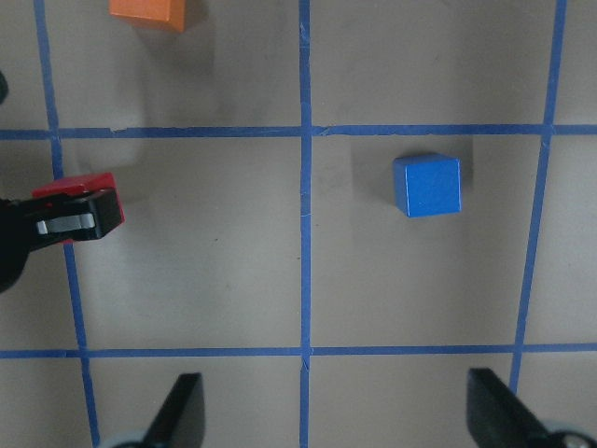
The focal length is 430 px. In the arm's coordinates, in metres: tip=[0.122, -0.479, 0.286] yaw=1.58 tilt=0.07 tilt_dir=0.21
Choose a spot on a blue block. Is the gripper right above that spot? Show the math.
Blue block: pixel (425, 179)
Where the gripper would land: (309, 231)
Offset right in the image ≈ 0.104 m
Offset up in the image ≈ 0.055 m
Image right, in the arm's axes = (cos(yaw), sin(yaw)) = (cos(1.58), sin(1.58)) = (-0.009, 1.000)
Image up, in the arm's axes = (-sin(yaw), cos(yaw)) = (-1.000, -0.009)
Move = offset right · image right + offset up · image up = 0.104 · (-0.009, 1.000) + 0.055 · (-1.000, -0.009) = (-0.056, 0.104) m
Target = tip + move = (0.122, -0.479) + (-0.056, 0.104) = (0.066, -0.375) m
Length of the move = √((-0.056)² + 0.104²) = 0.118 m
Lined up (within 0.02 m)? 0.118 ≥ 0.02, so no
